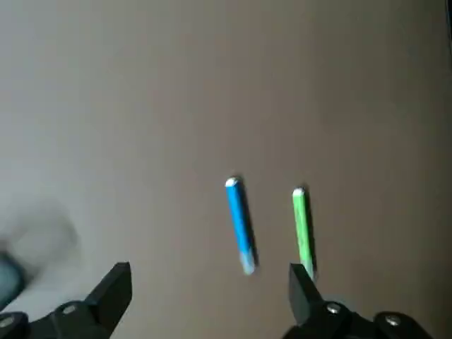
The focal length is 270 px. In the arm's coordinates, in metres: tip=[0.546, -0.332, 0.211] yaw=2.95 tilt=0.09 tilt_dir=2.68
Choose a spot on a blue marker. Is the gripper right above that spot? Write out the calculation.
Blue marker: at (239, 224)
Spot straight below the gripper: (207, 190)
Error right in the picture ~ 0.042 m
Error up in the picture ~ -0.048 m
Picture right, in the arm's axes = (cos(yaw), sin(yaw)) = (cos(2.95), sin(2.95)) = (-0.982, 0.190)
Picture up, in the arm's axes = (-sin(yaw), cos(yaw)) = (-0.190, -0.982)
Move = error right * picture right + error up * picture up = 0.042 * (-0.982, 0.190) + (-0.048) * (-0.190, -0.982) = (-0.032, 0.055) m
Target = tip + move = (0.546, -0.332) + (-0.032, 0.055) = (0.514, -0.277) m
Length of the move = sqrt((-0.032)**2 + 0.055**2) = 0.064 m
Lined up (within 0.02 m)? 0.064 >= 0.02, so no
